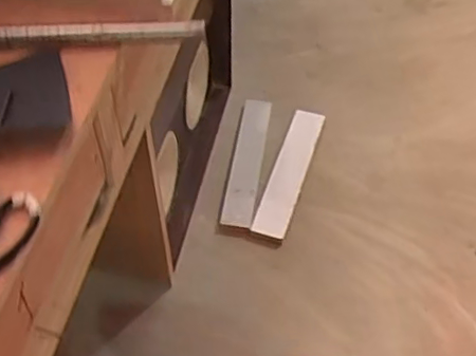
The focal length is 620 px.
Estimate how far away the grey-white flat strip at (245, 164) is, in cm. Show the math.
Opposite edges: (259, 100), (234, 227)
Actual size ≈ 29.5 cm
Size in the image = √((259 − 234)² + (227 − 100)²) = 129 px
Distance from the camera = focal length × actual size ÷ size in the image = 620 × 29.5 ÷ 129 = 141.8 cm
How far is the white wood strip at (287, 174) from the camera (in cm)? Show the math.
Opposite edges: (310, 112), (265, 236)
Actual size ≈ 29.5 cm
Size in the image = √((310 − 265)² + (236 − 112)²) = 132 px
Distance from the camera = focal length × actual size ÷ size in the image = 620 × 29.5 ÷ 132 = 138.6 cm
